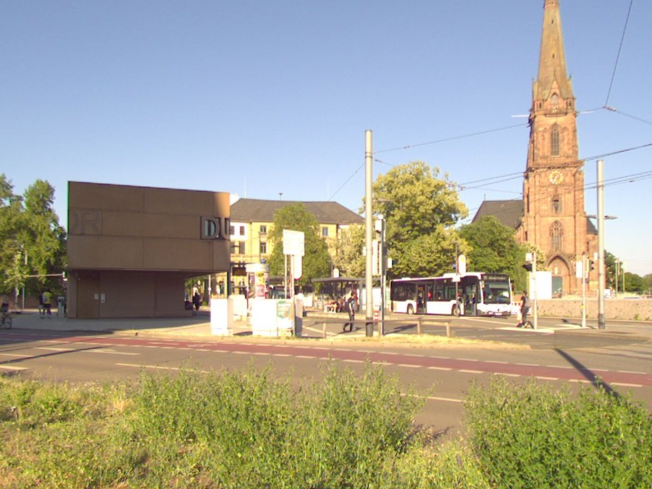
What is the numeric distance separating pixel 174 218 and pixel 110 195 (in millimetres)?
3707

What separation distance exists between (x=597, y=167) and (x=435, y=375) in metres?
18.5

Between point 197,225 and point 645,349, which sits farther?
point 197,225

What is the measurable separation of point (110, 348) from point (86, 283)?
2041cm

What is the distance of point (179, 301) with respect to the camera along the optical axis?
3911 cm

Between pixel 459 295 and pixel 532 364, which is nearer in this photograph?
pixel 532 364

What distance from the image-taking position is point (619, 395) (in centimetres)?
907

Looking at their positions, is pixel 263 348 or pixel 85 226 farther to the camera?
pixel 85 226

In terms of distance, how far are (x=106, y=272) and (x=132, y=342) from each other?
15.4 meters

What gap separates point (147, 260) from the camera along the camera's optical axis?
114ft

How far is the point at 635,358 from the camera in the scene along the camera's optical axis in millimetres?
15144

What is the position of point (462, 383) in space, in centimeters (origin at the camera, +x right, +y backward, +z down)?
(234, -1020, 232)

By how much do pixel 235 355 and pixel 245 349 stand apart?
5.38ft

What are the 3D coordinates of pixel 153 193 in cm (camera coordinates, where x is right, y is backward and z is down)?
(-998, -3517, -288)

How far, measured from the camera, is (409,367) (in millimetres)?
12397

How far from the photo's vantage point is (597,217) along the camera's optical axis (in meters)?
25.9

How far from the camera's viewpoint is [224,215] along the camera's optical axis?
3668 cm

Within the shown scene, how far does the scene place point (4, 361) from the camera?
48.4 ft

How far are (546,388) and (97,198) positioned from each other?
97.1ft

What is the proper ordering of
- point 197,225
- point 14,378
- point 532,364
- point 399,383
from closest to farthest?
point 399,383, point 14,378, point 532,364, point 197,225

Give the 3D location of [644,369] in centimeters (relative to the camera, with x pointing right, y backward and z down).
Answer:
(665, -1248, 253)

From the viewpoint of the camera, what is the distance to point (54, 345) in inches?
763

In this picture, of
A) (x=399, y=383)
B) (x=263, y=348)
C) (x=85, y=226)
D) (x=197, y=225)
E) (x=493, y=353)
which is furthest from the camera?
(x=197, y=225)
